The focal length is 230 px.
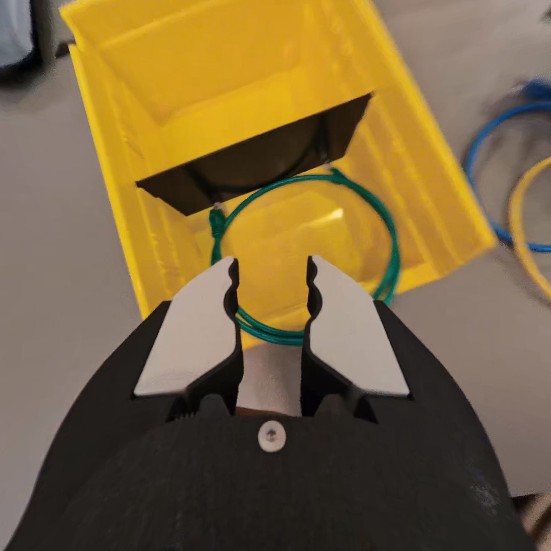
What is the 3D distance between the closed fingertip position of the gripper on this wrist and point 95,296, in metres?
0.232

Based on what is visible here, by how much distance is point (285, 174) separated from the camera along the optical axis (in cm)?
24.2

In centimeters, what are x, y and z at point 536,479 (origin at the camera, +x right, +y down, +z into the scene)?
(22.9, 17.9, 20.3)

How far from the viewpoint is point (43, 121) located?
0.958 feet

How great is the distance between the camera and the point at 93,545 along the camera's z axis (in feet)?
0.119

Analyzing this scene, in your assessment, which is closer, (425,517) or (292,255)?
(425,517)

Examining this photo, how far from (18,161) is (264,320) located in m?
0.370

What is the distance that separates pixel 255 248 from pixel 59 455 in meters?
0.209

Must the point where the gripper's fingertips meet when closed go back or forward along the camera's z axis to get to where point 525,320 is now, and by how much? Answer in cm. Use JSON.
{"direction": "forward", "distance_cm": 7.6}

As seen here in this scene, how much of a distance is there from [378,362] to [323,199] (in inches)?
8.24

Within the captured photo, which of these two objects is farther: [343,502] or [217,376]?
[217,376]

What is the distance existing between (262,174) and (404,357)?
0.209m

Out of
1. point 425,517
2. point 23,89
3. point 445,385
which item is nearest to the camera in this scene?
point 425,517

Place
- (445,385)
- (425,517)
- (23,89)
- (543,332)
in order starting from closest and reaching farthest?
(425,517) < (445,385) < (543,332) < (23,89)

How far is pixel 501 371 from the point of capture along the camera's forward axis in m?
0.215

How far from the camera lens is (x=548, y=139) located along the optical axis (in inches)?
9.45

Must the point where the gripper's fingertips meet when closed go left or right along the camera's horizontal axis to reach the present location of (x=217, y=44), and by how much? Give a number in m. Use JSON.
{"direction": "left", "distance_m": 0.055}

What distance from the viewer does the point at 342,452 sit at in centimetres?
4.7

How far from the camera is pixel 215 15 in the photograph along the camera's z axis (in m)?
0.207

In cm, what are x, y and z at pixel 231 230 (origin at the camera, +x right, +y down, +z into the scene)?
(-4.8, -4.9, 25.0)

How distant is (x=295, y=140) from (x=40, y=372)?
1.163ft

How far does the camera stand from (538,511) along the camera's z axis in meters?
0.243

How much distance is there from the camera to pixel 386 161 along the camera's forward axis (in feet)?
0.613

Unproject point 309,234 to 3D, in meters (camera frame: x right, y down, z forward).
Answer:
(0.036, -0.043, 0.244)

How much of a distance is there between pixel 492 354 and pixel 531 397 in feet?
0.156

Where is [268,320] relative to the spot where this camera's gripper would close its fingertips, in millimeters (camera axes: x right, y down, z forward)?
(-4, 47, 49)

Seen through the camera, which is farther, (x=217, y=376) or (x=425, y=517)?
(x=217, y=376)
